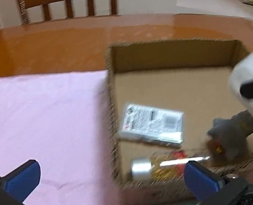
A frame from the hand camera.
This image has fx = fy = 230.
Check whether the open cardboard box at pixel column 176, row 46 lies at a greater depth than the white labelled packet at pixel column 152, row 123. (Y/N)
Y

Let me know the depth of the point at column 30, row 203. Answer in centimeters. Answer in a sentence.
The point at column 30, row 203 sits 25.6 centimeters from the camera.

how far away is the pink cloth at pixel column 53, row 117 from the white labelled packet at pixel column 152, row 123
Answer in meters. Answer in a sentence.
In the real scene, the white labelled packet at pixel column 152, row 123 and the pink cloth at pixel column 53, row 117 are separated by 0.159 meters, point to point.

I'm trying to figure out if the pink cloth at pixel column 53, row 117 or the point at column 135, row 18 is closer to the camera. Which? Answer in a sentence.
Of the pink cloth at pixel column 53, row 117 and the point at column 135, row 18, nearest the camera position is the pink cloth at pixel column 53, row 117.

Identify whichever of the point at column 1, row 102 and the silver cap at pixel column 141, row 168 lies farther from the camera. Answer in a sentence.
Of the point at column 1, row 102 and the silver cap at pixel column 141, row 168, the one sitting further away is the point at column 1, row 102.

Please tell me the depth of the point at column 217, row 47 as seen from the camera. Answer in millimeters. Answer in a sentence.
From the lens, the point at column 217, row 47 is about 398 millimeters away.

